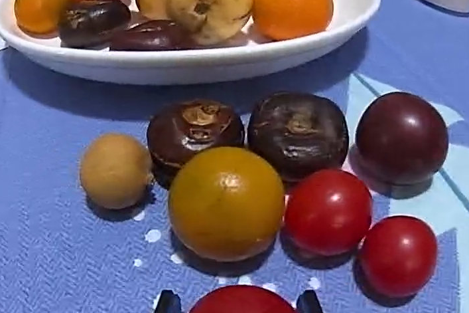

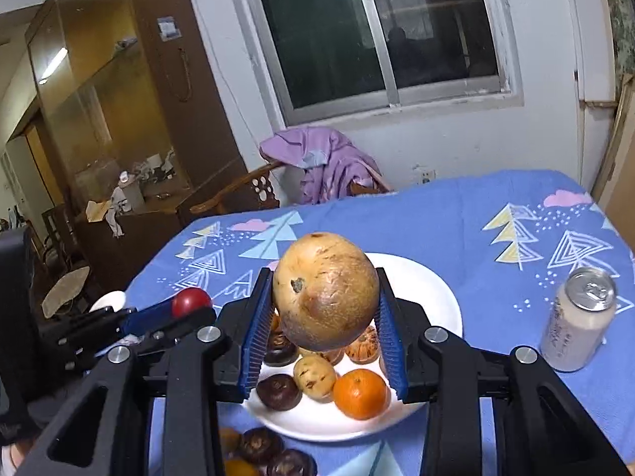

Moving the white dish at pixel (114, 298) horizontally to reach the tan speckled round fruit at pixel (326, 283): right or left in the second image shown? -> right
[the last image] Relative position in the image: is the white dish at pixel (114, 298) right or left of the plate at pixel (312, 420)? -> left
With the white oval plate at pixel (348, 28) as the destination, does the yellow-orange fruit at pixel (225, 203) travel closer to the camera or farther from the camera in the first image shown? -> farther
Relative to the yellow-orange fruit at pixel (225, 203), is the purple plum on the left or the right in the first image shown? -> right
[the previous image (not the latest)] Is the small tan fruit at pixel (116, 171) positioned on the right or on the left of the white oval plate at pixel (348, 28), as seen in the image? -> left
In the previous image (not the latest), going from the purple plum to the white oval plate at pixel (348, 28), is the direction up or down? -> up
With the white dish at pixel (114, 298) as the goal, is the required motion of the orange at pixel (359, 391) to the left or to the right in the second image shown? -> left
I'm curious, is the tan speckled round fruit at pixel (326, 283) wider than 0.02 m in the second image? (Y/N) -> Y.
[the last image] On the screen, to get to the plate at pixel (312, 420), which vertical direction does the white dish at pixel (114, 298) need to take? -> down
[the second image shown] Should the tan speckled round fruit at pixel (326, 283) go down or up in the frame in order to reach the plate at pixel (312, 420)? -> down
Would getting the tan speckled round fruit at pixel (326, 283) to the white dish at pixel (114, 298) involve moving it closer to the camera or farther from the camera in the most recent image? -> farther
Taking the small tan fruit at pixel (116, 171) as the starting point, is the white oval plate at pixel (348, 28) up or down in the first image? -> up
